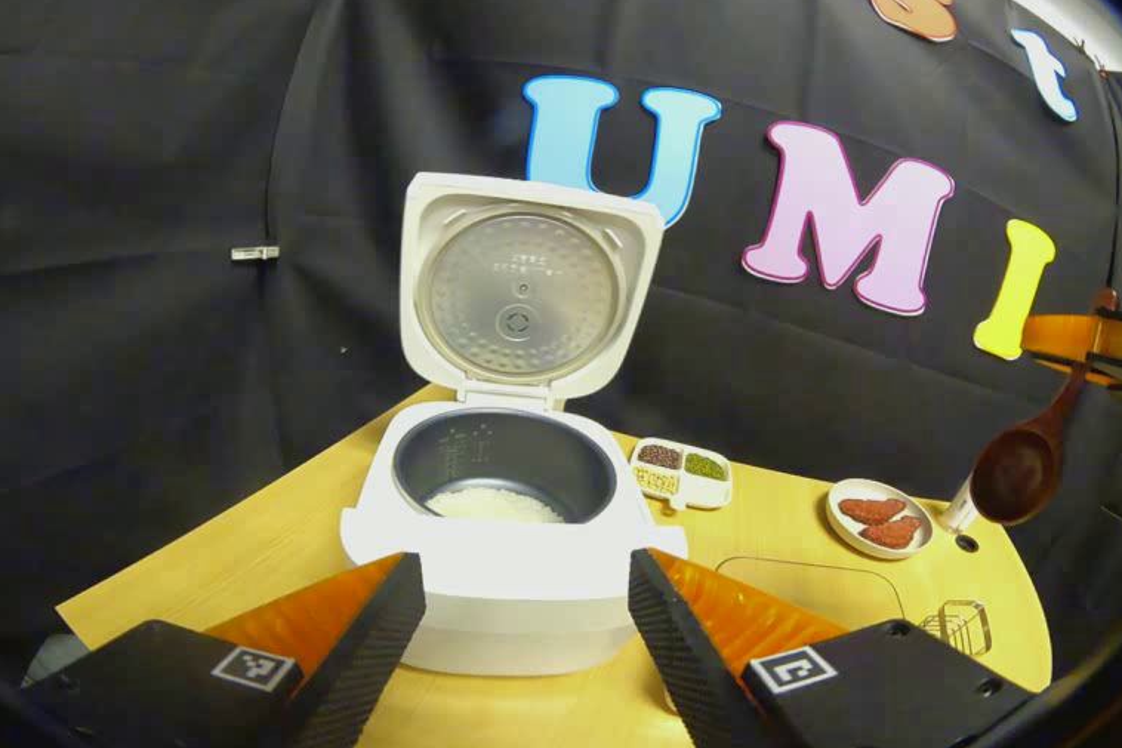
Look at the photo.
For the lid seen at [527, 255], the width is 24 cm.
